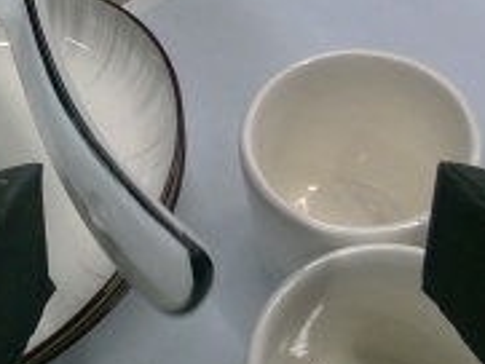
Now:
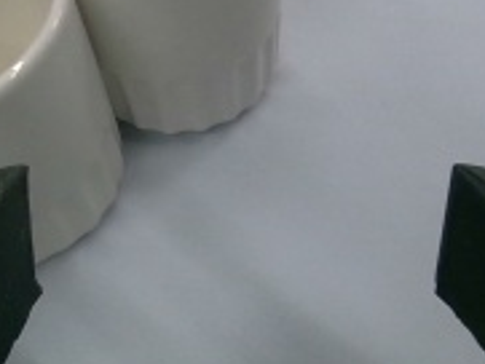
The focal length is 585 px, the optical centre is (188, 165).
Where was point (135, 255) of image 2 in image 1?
out of view
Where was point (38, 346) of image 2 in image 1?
out of view
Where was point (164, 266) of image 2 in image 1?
out of view
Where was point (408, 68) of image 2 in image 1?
out of view
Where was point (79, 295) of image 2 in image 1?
out of view
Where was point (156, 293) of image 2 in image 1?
out of view
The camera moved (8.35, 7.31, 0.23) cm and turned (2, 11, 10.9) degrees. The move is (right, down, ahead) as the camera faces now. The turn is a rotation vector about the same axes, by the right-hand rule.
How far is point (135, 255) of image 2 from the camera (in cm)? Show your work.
Same point in image 1: out of view, so can't triangulate
Depth ≈ 16.2 cm
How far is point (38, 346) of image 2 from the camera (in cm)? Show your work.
Same point in image 1: out of view, so can't triangulate
Depth ≈ 15.1 cm
